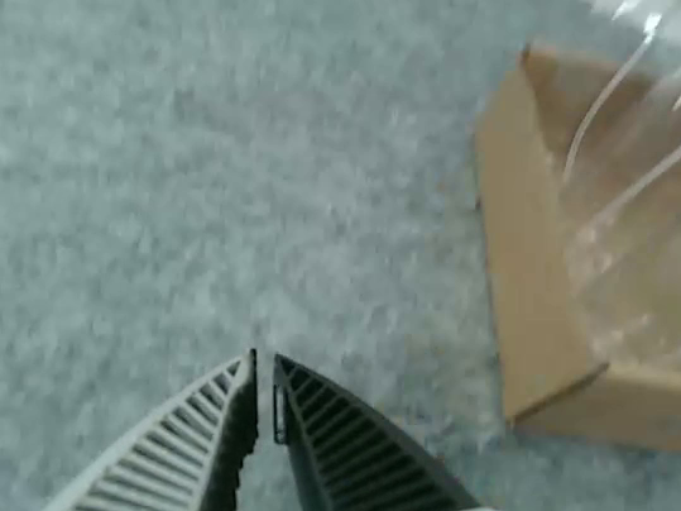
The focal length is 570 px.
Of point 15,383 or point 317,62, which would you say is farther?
point 317,62

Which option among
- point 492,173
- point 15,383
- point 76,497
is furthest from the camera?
point 492,173

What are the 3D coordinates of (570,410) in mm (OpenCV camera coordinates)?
(70, 47, 175)

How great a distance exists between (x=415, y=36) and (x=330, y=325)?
0.162 meters

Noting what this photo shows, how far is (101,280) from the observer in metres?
0.182

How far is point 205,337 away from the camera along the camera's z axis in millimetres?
179

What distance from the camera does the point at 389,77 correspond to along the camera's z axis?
10.17 inches

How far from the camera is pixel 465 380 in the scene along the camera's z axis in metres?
0.193

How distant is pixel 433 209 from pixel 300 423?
0.138 meters

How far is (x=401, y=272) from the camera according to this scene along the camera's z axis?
206 mm

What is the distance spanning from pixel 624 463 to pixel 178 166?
0.607 ft

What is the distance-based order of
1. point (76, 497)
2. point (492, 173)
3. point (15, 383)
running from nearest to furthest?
point (76, 497), point (15, 383), point (492, 173)

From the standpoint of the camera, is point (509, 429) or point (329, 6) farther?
point (329, 6)

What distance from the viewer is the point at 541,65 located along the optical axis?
0.233 m

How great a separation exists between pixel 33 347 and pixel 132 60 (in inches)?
4.90

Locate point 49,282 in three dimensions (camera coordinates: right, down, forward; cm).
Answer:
(-9.2, 0.9, 17.8)

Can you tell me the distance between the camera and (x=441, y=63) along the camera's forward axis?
0.274m

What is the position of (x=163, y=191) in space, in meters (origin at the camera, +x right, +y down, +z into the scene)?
(-0.063, -0.023, 0.203)

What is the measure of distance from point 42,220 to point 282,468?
4.48 inches

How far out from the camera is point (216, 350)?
17.7cm

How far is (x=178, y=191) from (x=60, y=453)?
9.4 centimetres

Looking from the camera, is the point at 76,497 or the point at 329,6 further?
the point at 329,6

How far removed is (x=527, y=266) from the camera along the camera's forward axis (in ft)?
0.653
